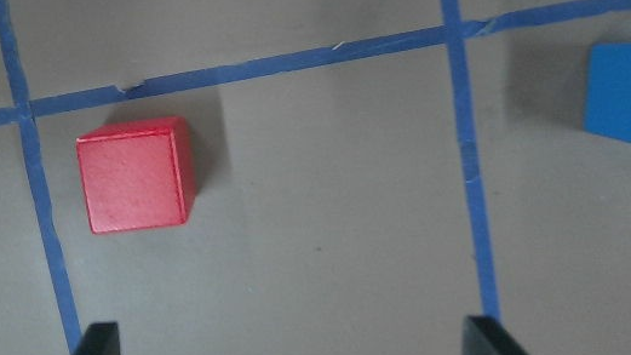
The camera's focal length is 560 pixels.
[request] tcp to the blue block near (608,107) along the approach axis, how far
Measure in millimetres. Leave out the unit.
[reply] 137
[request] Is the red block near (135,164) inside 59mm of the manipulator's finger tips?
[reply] No
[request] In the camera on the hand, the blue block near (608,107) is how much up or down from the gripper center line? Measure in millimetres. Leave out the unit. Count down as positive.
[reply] -54
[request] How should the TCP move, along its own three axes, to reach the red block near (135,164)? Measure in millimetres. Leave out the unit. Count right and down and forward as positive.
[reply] [-65, -28, 114]
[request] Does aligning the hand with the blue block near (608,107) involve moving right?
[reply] Yes
